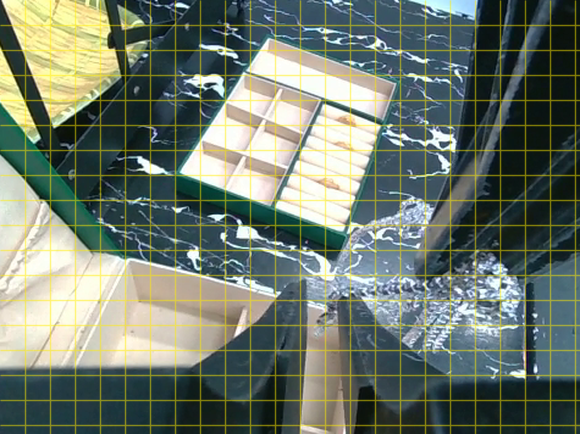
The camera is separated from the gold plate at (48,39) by 47 cm.
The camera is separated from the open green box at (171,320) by 36 cm.
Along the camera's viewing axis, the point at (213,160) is 45 cm out.
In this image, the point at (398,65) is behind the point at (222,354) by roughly 48 cm.
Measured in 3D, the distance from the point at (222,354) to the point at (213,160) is 37 cm.
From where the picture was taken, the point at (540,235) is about 8 cm away.
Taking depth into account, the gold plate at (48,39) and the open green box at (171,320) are 30 cm apart.
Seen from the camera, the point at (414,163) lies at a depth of 48 cm.
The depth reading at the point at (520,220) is 8 cm.
